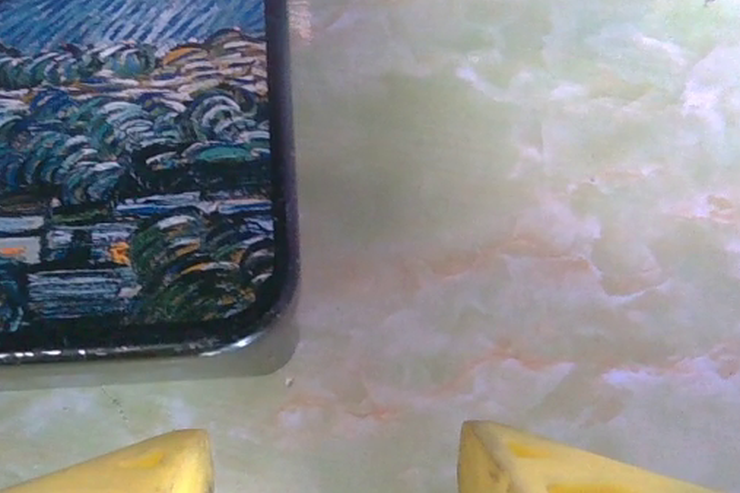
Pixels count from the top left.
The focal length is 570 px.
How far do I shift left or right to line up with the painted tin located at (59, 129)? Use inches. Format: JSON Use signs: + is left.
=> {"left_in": 2}
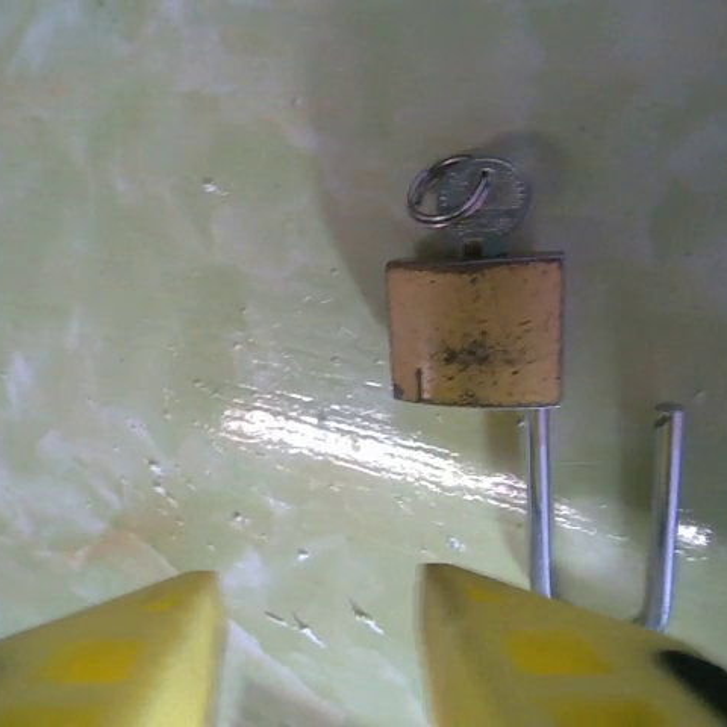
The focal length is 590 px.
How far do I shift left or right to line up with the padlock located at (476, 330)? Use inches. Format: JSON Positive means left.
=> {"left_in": -1}
